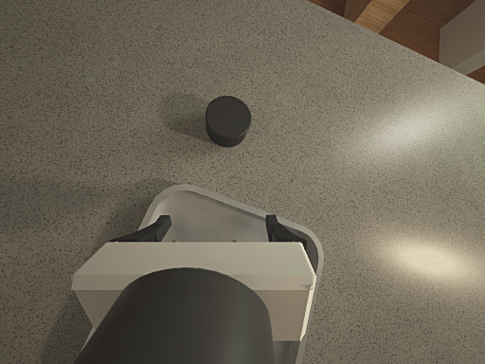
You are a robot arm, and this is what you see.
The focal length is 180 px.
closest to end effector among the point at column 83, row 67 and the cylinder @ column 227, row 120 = The cylinder @ column 227, row 120.
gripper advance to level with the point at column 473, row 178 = 145 millimetres.
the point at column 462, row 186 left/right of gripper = Right.
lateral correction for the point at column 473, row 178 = Right: 396 millimetres.
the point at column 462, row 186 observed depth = 281 millimetres.
